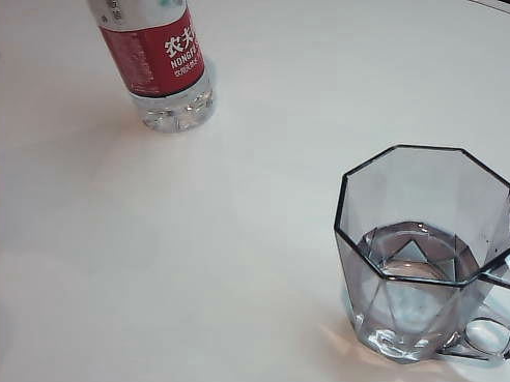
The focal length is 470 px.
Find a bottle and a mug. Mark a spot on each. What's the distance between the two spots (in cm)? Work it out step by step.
Bottle: at (148, 35), depth ≈ 32.1 cm
Mug: at (441, 251), depth ≈ 27.5 cm
Offset in the image plane ≈ 23.7 cm
Depth offset = 32.1 - 27.5 = 4.6 cm
Straight-line distance = sqrt(offset in the image plane^2 + depth offset^2) = sqrt(23.7^2 + 4.6^2) = 24.1 cm
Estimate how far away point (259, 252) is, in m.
0.318
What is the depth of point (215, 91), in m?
0.417
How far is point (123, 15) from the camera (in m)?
0.306
